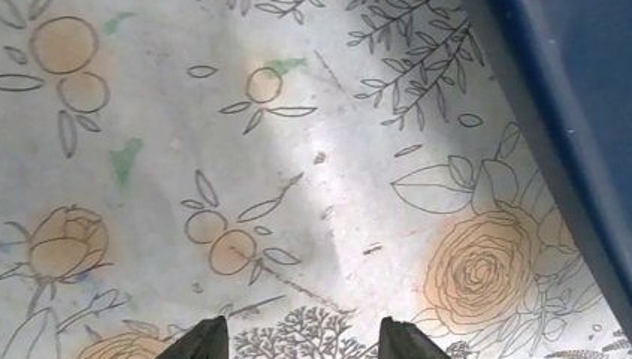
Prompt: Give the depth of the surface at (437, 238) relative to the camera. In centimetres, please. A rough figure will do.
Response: 18 centimetres

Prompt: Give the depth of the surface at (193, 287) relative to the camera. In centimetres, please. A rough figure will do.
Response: 16 centimetres

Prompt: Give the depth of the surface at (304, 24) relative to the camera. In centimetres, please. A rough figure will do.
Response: 15 centimetres

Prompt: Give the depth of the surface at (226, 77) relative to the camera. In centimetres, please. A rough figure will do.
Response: 15 centimetres

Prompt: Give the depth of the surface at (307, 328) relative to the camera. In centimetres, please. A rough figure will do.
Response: 18 centimetres

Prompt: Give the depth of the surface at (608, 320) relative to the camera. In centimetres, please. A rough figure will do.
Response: 22 centimetres

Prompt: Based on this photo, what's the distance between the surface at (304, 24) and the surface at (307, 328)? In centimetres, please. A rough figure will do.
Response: 8 centimetres

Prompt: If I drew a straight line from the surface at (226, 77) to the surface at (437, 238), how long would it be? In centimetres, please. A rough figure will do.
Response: 8 centimetres

